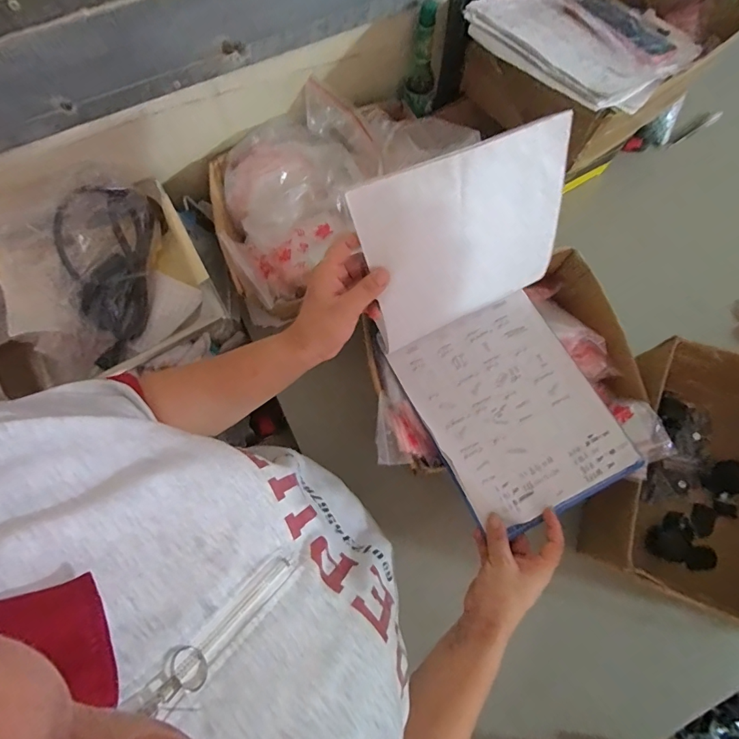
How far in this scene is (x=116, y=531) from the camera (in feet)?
0.749

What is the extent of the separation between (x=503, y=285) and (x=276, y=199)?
367 millimetres

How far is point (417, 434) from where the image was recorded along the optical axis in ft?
1.724

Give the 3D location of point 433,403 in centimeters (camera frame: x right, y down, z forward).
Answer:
(8.3, 4.4, 53.3)

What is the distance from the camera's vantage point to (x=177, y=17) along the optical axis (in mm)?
464

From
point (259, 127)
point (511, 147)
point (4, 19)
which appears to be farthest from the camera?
point (259, 127)

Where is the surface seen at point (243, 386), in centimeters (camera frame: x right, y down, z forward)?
(-12.4, 1.7, 40.3)

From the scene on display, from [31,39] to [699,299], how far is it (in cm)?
100.8

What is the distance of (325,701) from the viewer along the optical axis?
0.792ft

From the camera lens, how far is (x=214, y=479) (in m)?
0.288

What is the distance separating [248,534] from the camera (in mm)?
279

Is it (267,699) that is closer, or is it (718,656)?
(267,699)

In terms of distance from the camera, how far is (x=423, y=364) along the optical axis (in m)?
0.546

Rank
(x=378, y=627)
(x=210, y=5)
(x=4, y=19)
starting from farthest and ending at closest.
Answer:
1. (x=210, y=5)
2. (x=4, y=19)
3. (x=378, y=627)

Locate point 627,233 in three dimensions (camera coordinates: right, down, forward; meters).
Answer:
(0.485, -0.255, 0.774)

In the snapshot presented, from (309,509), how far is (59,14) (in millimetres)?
551

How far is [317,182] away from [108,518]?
54.8 centimetres

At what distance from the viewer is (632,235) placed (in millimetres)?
773

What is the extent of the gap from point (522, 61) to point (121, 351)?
672 mm

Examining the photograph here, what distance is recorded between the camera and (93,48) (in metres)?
0.460

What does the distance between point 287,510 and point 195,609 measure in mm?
95

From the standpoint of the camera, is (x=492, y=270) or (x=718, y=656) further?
(x=718, y=656)

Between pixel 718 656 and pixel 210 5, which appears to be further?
pixel 718 656
